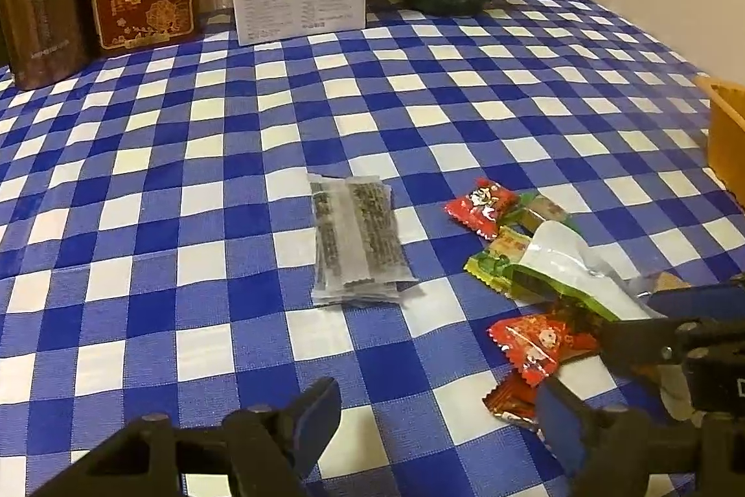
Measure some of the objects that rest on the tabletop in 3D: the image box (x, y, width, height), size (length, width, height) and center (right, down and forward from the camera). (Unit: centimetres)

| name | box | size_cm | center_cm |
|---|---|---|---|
| red snack pouch | [488, 315, 79, 71] | [3.2, 2.6, 2.1] | [6.9, 4.4, 20.1] |
| clear plastic snack packet | [308, 175, 108, 130] | [7.5, 4.6, 1.8] | [-0.8, -0.4, 24.7] |
| red candy wrapper | [445, 178, 72, 63] | [3.6, 3.1, 1.8] | [6.3, -2.4, 26.7] |

